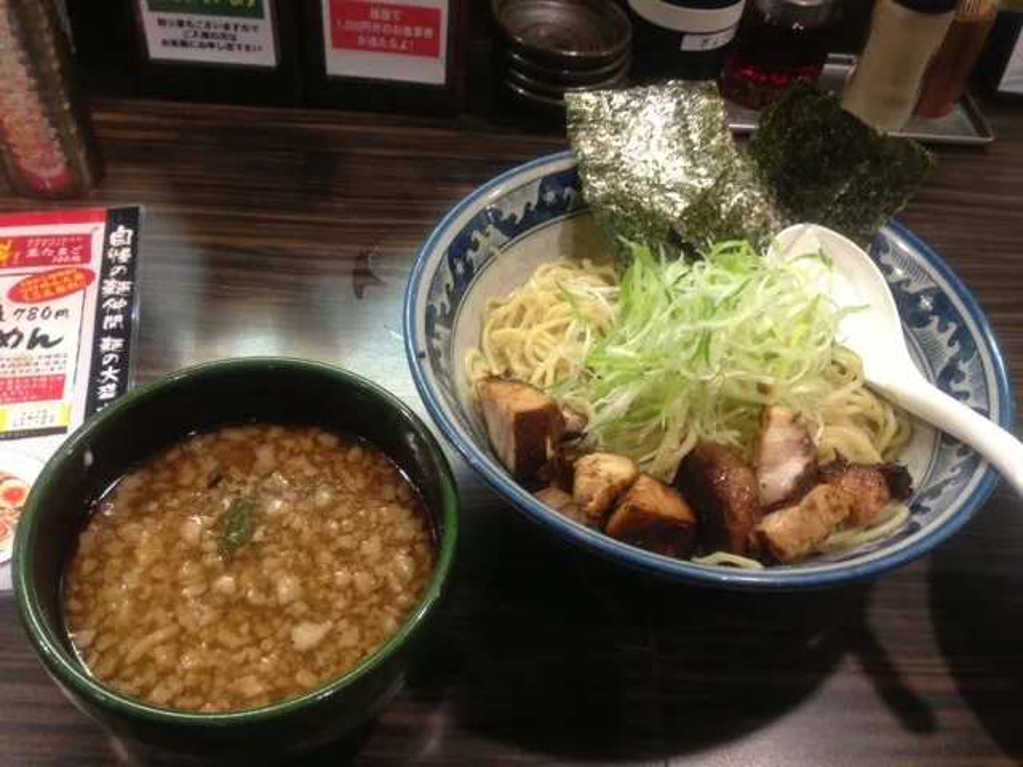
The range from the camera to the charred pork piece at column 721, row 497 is 437mm.
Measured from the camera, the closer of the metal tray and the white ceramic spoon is the white ceramic spoon.
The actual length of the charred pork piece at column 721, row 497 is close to 39mm.
